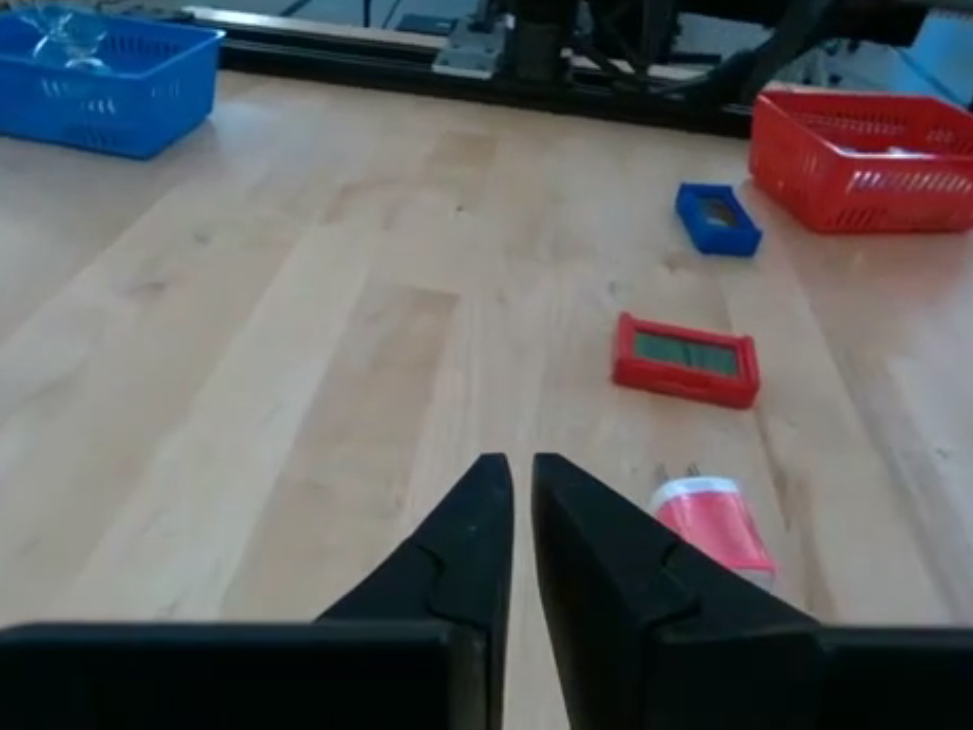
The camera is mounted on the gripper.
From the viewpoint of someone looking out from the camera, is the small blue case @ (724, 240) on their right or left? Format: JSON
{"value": "right"}
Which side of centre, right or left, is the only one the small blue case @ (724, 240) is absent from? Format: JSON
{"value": "left"}
